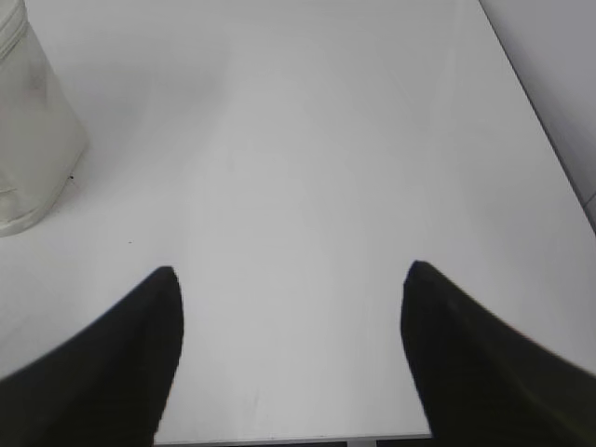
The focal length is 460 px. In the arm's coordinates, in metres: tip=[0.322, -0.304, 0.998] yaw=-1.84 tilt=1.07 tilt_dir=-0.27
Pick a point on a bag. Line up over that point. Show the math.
Bag: at (28, 139)
Going straight down, the gripper lands at: (289, 441)
Offset right in the image: about -0.182 m
Offset up in the image: about 0.182 m
Image right, in the arm's axes = (cos(yaw), sin(yaw)) = (cos(-1.84), sin(-1.84)) = (-0.266, -0.964)
Image up, in the arm's axes = (-sin(yaw), cos(yaw)) = (0.964, -0.266)
Move = offset right * image right + offset up * image up = -0.182 * (-0.266, -0.964) + 0.182 * (0.964, -0.266) = (0.224, 0.127) m
New position = tip + move = (0.322, -0.304) + (0.224, 0.127) = (0.546, -0.177) m
Distance to move = sqrt(0.224^2 + 0.127^2) = 0.257 m
Already lined up (within 0.02 m)? 0.257 >= 0.02, so no
